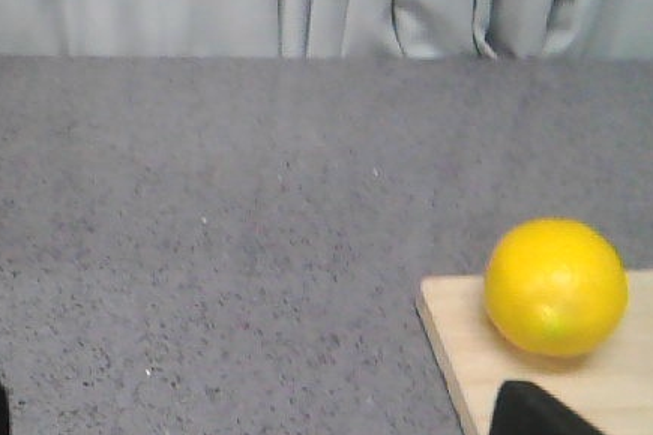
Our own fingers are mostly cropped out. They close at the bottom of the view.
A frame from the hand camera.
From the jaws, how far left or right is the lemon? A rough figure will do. The horizontal offset in the image from the tool tip to the lemon is 14cm to the right.
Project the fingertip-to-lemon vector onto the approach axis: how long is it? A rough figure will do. The gripper's remaining advance to be level with the lemon is 22cm.
